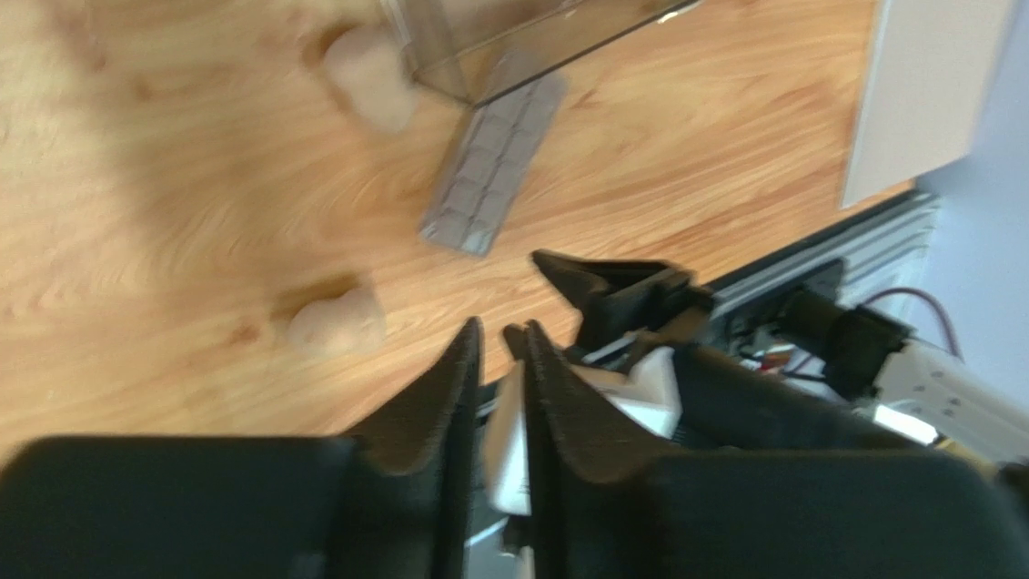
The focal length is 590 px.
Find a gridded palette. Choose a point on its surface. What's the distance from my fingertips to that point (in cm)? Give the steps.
Where the fingertips would meet: at (502, 332), depth ≈ 14.9 cm
Gridded palette: at (482, 177), depth ≈ 37.1 cm
Forward = object depth − fingertip depth = 37.1 − 14.9 = 22.2 cm
Right of the fingertips ≈ -1.3 cm
Down from the fingertips ≈ -6.9 cm
Distance = √(forward² + right² + down²) = √(22.2² + (-1.3)² + (-6.9)²) = 23.3 cm
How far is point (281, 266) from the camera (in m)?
0.337
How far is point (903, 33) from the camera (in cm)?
57.4
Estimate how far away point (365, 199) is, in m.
0.349
